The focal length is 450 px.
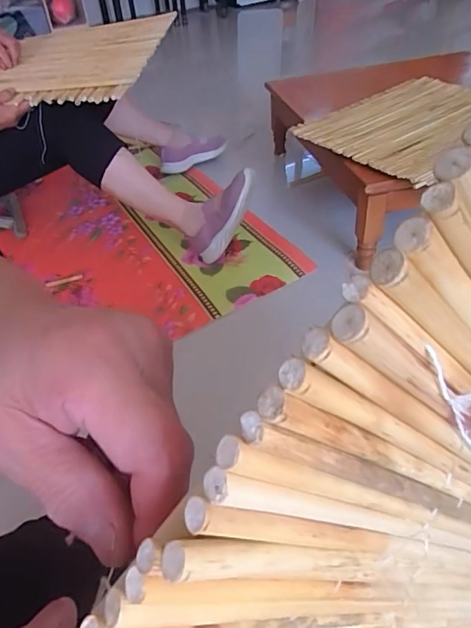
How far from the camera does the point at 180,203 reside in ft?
3.179

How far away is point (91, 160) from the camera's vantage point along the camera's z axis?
0.944 m

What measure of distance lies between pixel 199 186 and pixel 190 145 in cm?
12.8

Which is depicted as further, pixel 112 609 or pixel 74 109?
pixel 74 109

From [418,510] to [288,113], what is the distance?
1325mm

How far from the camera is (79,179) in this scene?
1.323 m

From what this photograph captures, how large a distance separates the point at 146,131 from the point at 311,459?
4.620 ft

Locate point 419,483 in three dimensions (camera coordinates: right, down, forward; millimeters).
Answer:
(63, 56, 164)

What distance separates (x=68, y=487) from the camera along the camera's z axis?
0.149 m

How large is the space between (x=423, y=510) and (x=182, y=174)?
131.8 centimetres

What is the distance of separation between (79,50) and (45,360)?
109.4cm

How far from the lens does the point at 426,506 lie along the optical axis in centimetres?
17.7

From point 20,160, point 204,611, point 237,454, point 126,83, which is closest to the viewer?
point 237,454

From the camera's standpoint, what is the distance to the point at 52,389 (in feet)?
0.466

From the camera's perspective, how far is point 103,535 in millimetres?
146

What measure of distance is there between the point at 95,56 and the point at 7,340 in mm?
1008

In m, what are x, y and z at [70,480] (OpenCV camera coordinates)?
(-0.052, 0.051, 0.150)

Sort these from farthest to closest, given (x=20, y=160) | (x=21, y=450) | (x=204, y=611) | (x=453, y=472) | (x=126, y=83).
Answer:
1. (x=20, y=160)
2. (x=126, y=83)
3. (x=453, y=472)
4. (x=21, y=450)
5. (x=204, y=611)

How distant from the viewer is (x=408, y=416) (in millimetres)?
135

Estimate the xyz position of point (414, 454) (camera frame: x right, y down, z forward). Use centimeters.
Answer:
(5.6, 4.3, 15.0)

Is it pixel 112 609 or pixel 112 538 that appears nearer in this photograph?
pixel 112 609

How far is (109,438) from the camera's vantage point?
0.457ft
